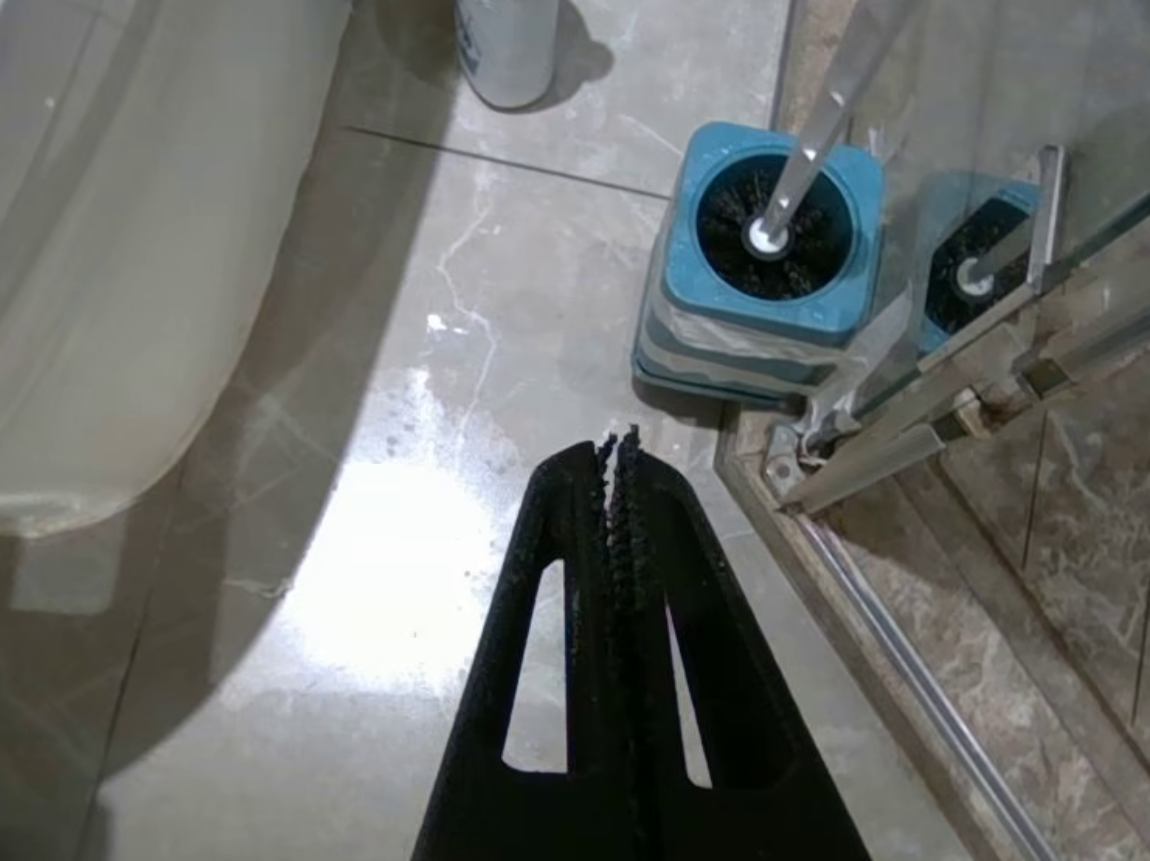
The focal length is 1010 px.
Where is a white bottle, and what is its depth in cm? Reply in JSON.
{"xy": [506, 31], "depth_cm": 56.9}
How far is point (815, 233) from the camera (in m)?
0.486
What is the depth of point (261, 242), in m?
0.605
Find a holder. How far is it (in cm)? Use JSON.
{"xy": [764, 262], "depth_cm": 48.9}
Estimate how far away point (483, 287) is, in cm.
63.4
